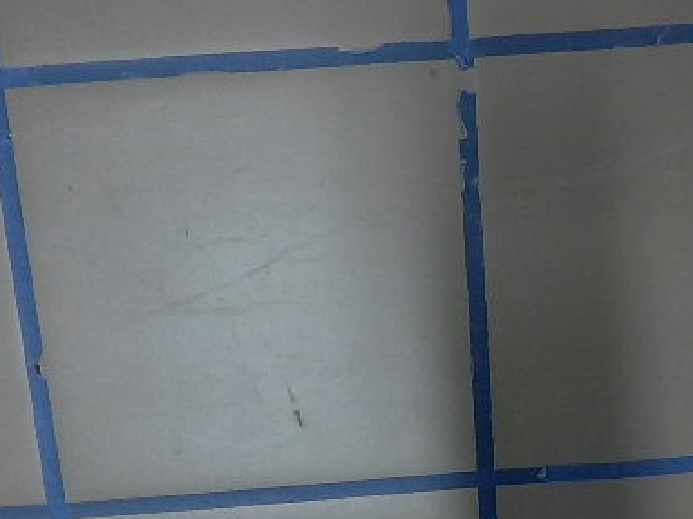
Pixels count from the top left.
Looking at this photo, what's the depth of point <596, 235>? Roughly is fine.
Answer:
roughly 17 inches
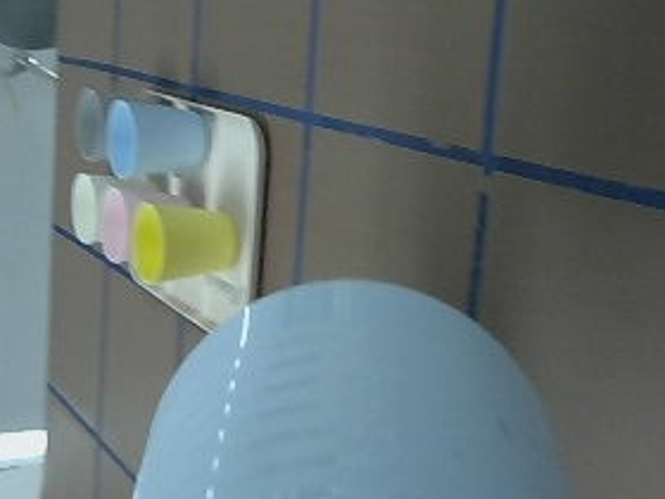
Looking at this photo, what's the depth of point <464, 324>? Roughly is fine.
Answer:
roughly 7 inches
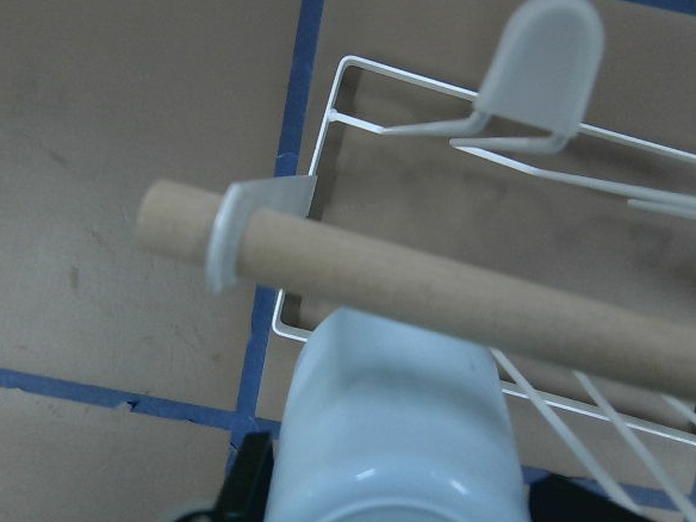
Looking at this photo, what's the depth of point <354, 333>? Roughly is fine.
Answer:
roughly 6 inches
